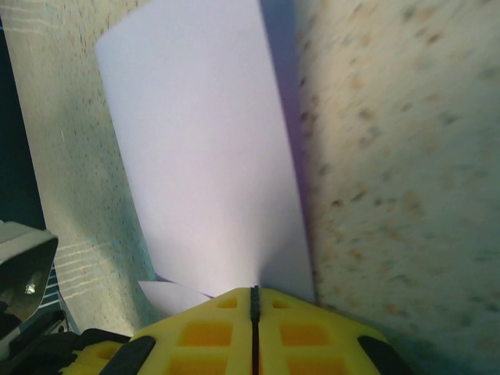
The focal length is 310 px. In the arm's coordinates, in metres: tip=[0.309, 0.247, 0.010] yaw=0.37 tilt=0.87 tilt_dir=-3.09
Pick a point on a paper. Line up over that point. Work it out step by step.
Paper: at (186, 64)
Spot straight below the gripper: (267, 298)
Offset right in the picture ≈ -0.023 m
Offset up in the picture ≈ 0.071 m
Picture right, in the arm's axes = (cos(yaw), sin(yaw)) = (cos(0.37), sin(0.37)) = (0.932, 0.362)
Picture up, in the arm's axes = (-sin(yaw), cos(yaw)) = (-0.362, 0.932)
Move = offset right × picture right + offset up × picture up = -0.023 × (0.932, 0.362) + 0.071 × (-0.362, 0.932) = (-0.047, 0.058) m
Target = tip + move = (0.309, 0.247) + (-0.047, 0.058) = (0.262, 0.305) m
Distance to move = √((-0.047)² + 0.058²) = 0.075 m
Already lined up (within 0.02 m)? 0.075 ≥ 0.02, so no
